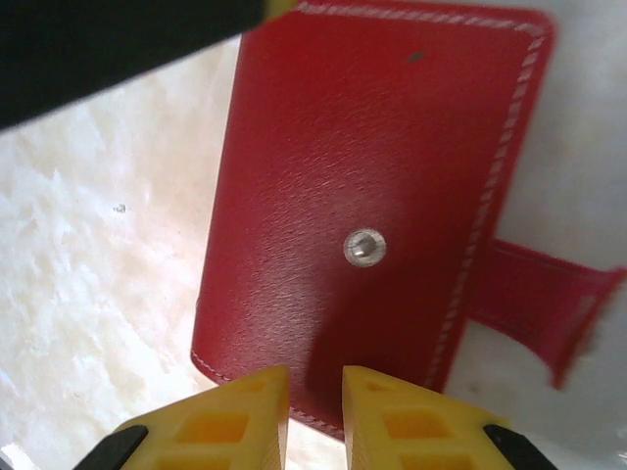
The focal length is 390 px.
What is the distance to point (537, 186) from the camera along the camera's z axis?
0.088 metres

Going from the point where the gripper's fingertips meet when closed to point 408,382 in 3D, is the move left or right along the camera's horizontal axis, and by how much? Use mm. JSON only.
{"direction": "right", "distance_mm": 19}

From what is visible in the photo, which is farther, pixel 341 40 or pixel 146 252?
pixel 146 252

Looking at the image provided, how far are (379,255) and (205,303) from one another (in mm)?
52

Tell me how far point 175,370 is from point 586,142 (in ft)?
0.495

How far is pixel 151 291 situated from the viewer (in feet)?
0.497

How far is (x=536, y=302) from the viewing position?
8.2cm

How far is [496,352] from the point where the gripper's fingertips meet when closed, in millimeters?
46

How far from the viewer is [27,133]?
0.177 meters

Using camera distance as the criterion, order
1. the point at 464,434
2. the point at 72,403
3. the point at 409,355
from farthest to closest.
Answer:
the point at 72,403 > the point at 409,355 > the point at 464,434

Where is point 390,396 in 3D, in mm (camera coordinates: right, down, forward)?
(15, 30, 74)

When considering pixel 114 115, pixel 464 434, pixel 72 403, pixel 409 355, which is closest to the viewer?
pixel 464 434

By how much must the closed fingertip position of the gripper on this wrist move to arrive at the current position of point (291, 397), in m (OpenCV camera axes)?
(-0.006, 0.004, 0.003)

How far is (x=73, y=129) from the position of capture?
0.531 feet

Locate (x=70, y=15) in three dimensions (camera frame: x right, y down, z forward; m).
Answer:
(-0.016, -0.015, 0.026)

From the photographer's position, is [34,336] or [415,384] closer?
[415,384]

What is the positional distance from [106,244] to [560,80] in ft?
0.542

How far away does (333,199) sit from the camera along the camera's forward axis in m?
0.083

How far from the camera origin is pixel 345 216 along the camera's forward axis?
0.082 meters

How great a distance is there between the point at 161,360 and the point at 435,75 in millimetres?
142

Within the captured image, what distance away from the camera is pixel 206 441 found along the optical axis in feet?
0.236

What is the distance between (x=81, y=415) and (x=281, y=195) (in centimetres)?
17.1

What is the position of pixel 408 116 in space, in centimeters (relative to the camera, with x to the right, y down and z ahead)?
(1.8, -2.4, 7.4)

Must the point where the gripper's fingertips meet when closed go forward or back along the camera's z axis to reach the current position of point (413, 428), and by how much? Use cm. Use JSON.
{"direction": "back", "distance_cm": 2.1}

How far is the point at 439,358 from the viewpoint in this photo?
0.262ft

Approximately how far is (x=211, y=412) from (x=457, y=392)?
6.6cm
